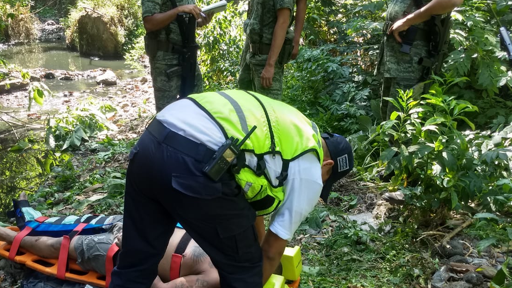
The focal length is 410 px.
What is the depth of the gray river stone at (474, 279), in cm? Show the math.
Edges: (464, 274), (483, 282)
True size ≈ 12.1 cm
Apparent size = √((483 - 464)² + (282 - 274)²) = 21 px
Distance = focal length · true size / apparent size = 410 · 12.1 / 21 = 236.2 cm
